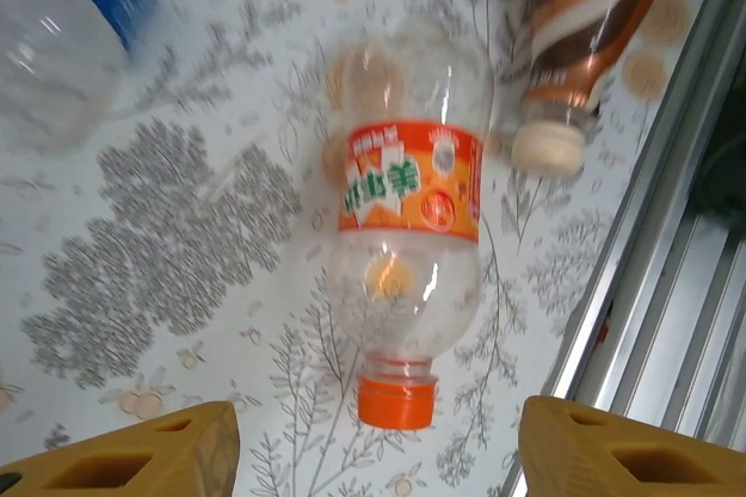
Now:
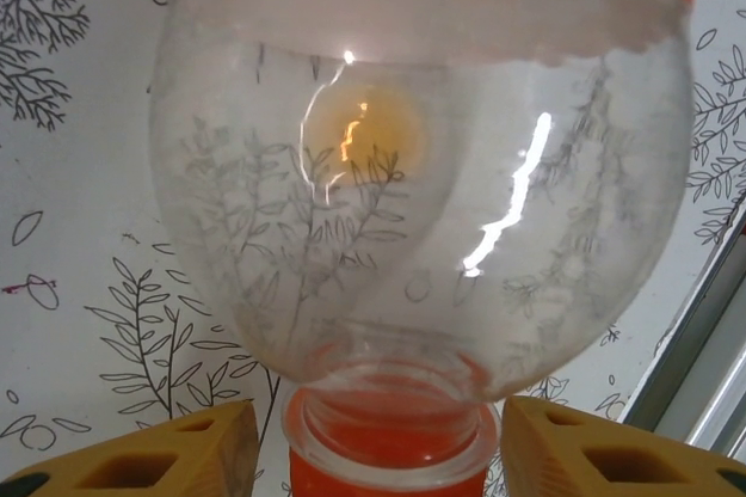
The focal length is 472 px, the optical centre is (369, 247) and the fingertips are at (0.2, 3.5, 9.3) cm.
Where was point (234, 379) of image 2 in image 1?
[326, 386]
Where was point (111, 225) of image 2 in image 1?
[285, 309]
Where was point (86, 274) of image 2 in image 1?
[272, 330]
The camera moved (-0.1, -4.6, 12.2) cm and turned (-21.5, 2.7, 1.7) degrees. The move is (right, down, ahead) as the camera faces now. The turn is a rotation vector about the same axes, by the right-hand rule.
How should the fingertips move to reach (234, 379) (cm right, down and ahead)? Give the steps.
Match in image 1: (326, 386)
Lens distortion: small
Corrected for the turn = (326, 386) rotated by (21.5, -2.7, -1.7) degrees = (307, 207)
Parallax in y = 207 - 379 = -172 px
Pixels from centre = 207 - 247 = -40 px
Depth = (focal length * move down - pixels from centre * move ahead) / parallax = (472 * (-4.6) - (-40) * 12.2) / (-172) = (-2171.2 - (-488)) / (-172) = -1683.2 / (-172) = 9.8 cm
Right of the camera = (x - centre x) * depth / focal length = (234 - 369) * 9.8 / 472 = -2.8 cm
Down from the camera = (y - centre y) * depth / focal length = (379 - 247) * 9.8 / 472 = 2.7 cm
From the fingertips = (right, down, depth) - fingertips = (-2.8, 2.7, 9.8) - (0.2, 3.5, 9.3) = (-3.0, -0.8, 0.5) cm
Between the fingers? maybe
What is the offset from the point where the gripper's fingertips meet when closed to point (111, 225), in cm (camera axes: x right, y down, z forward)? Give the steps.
Match in image 1: (285, 309)
Lens distortion: small
Corrected for the turn = (285, 309) rotated by (21.5, -2.7, -1.7) degrees = (259, 132)
Parallax in x = 259 - 111 = 148 px
Pixels from centre = 259 - 369 = -110 px
Depth = (focal length * move right - pixels from centre * move ahead) / parallax = (472 * (-0.1) - (-110) * 12.2) / 148 = (-47.2 - (-1342)) / 148 = 1294.8 / 148 = 8.7 cm
Right of the camera = (x - centre x) * depth / focal length = (111 - 369) * 8.7 / 472 = -4.8 cm
Down from the camera = (y - centre y) * depth / focal length = (225 - 247) * 8.7 / 472 = -0.4 cm
From the fingertips = (right, down, depth) - fingertips = (-4.8, -0.4, 8.7) - (0.2, 3.5, 9.3) = (-5.0, -3.9, -0.6) cm
Between the fingers? no
